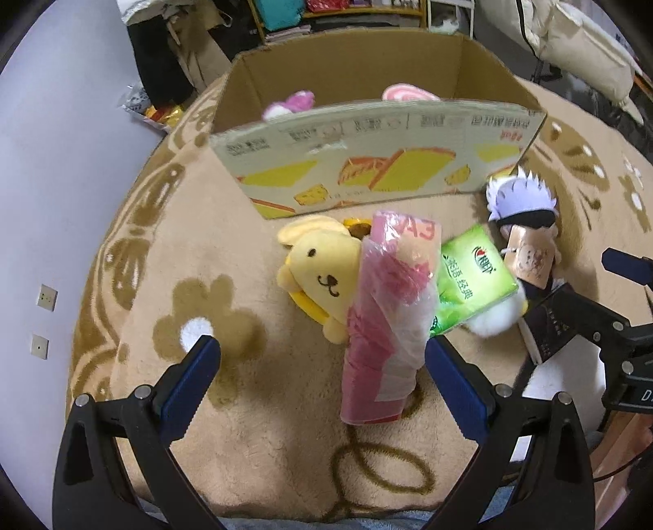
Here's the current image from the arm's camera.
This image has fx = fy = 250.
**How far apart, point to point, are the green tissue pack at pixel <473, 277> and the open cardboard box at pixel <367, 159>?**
10.5 cm.

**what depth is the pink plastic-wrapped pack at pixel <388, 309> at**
13.0 cm.

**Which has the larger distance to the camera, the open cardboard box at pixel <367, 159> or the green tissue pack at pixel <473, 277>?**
The open cardboard box.

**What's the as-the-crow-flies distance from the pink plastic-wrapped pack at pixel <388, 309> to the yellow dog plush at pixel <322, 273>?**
5.2 cm.

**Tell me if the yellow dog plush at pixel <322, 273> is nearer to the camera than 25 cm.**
Yep.

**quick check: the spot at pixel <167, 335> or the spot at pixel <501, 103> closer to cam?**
The spot at pixel <501, 103>.

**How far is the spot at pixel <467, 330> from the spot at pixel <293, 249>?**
14.8 cm.

